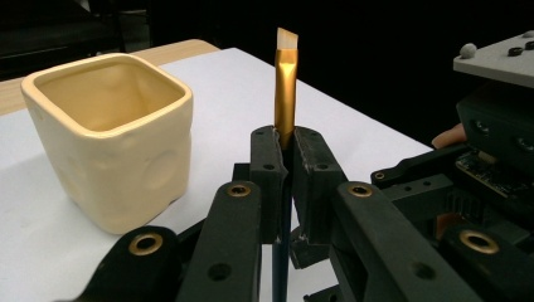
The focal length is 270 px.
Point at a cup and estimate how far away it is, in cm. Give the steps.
Pixel: (110, 107)
Edges: (92, 58), (156, 214)
Span in the image = sqrt((156 - 92)**2 + (214 - 58)**2) = 169 px
Actual span ~ 12.8 cm
Depth = focal length * actual span / span in the image = 270 * 12.8 / 169 = 20.4 cm
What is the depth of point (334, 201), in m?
0.076
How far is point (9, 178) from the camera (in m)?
0.234
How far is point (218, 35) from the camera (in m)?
1.350
